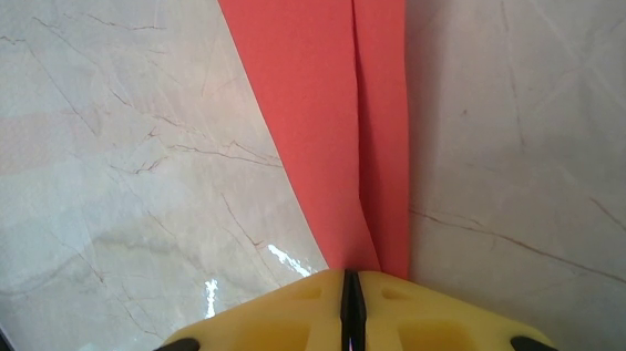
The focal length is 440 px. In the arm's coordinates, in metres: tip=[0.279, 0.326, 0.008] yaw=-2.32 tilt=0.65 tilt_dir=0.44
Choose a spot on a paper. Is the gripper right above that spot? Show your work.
Paper: pixel (297, 49)
Where the gripper would land: (359, 288)
Offset right in the image ≈ -0.012 m
Offset up in the image ≈ 0.051 m
Image right, in the arm's axes = (cos(yaw), sin(yaw)) = (cos(-2.32), sin(-2.32)) = (-0.681, -0.732)
Image up, in the arm's axes = (-sin(yaw), cos(yaw)) = (0.732, -0.681)
Move = offset right * image right + offset up * image up = -0.012 * (-0.681, -0.732) + 0.051 * (0.732, -0.681) = (0.046, -0.026) m
Goal = tip + move = (0.279, 0.326) + (0.046, -0.026) = (0.325, 0.300) m
Distance to move = sqrt(0.046^2 + (-0.026)^2) = 0.053 m
Lined up (within 0.02 m)? 0.053 >= 0.02, so no
